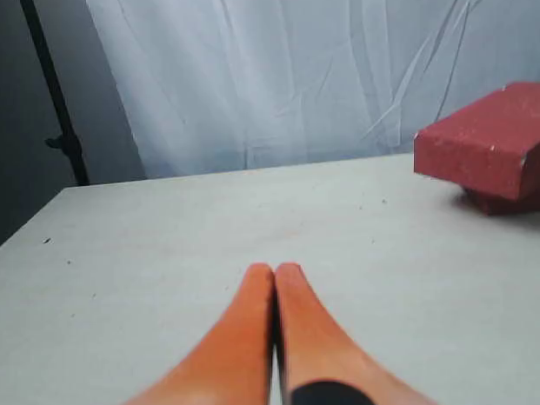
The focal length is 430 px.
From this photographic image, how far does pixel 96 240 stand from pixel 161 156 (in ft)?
0.761

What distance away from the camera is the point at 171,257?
0.511m

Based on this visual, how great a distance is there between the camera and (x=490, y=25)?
2.015ft

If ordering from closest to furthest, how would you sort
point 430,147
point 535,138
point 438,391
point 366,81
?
point 438,391 → point 535,138 → point 430,147 → point 366,81

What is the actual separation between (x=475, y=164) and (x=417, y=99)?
0.252 meters

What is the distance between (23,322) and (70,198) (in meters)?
0.293

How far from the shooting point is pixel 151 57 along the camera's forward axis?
0.670 metres

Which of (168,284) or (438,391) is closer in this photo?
(438,391)

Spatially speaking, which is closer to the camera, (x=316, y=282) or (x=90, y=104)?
(x=316, y=282)

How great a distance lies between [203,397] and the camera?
0.202 feet

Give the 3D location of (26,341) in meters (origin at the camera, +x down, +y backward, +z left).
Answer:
(0.132, -0.418, 0.232)

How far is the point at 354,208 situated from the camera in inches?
21.97

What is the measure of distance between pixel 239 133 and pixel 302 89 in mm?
130

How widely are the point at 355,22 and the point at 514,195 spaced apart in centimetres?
34.1

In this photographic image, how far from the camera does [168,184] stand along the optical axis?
699 millimetres

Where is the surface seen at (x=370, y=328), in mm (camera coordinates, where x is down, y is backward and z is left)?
(109, -379, -87)

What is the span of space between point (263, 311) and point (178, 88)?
65.4 centimetres

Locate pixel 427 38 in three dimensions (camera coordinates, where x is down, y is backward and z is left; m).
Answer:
(-0.242, -0.628, -0.233)

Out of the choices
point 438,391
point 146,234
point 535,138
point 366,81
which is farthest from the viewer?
point 366,81

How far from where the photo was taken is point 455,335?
1.183ft

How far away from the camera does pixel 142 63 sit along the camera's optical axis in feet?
2.218

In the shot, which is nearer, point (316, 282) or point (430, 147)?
point (316, 282)

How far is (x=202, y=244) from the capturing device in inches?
20.78
